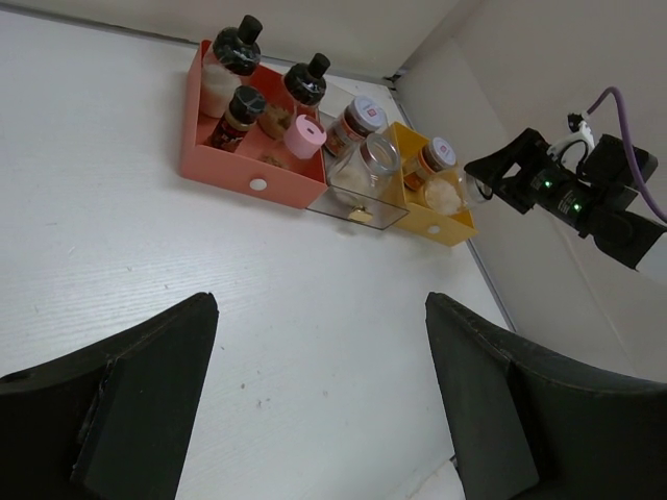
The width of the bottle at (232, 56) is 2.4 in.
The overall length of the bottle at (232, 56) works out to 5.6 in.
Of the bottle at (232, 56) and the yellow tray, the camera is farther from the yellow tray.
